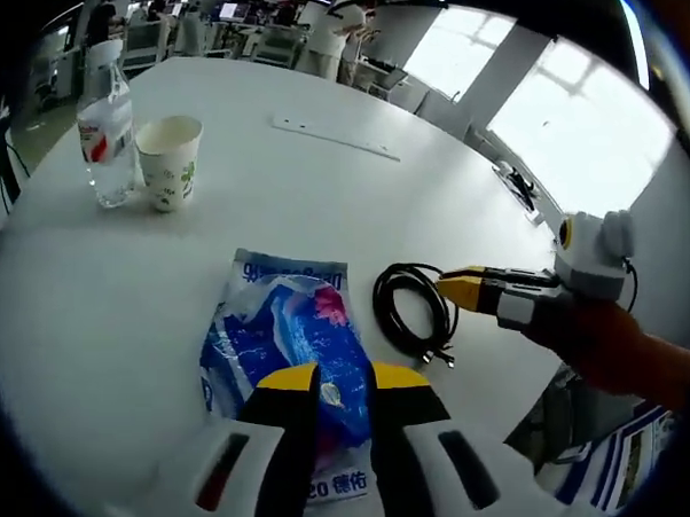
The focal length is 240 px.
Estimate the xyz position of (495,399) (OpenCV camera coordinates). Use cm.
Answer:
(20.1, 18.7, 23.4)

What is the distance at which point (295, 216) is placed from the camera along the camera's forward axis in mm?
271

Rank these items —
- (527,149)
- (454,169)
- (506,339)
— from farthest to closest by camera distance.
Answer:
(527,149) → (454,169) → (506,339)

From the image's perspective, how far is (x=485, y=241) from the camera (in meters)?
0.470

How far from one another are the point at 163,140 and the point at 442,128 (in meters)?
1.770

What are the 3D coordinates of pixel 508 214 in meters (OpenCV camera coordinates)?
(0.591, -0.157, 0.721)

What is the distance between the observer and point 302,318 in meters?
0.184

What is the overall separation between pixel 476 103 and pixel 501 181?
2.042 metres

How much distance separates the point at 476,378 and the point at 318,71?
2859 mm

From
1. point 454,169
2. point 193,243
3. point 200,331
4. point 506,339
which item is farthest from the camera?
point 454,169

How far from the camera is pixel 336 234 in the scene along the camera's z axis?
282 mm

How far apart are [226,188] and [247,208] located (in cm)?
4.0

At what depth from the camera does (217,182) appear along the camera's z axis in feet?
0.815

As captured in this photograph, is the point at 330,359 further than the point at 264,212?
No

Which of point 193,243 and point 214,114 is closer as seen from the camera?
point 193,243

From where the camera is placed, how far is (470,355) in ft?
0.853

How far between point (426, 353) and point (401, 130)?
703 millimetres

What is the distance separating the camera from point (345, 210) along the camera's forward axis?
31.5 cm

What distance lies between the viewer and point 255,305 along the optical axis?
0.506 ft

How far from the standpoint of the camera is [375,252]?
0.956ft

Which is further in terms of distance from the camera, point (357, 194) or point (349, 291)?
point (357, 194)

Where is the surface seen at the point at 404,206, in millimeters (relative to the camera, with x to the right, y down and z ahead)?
(98, -85, 386)

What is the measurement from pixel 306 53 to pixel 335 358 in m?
3.073
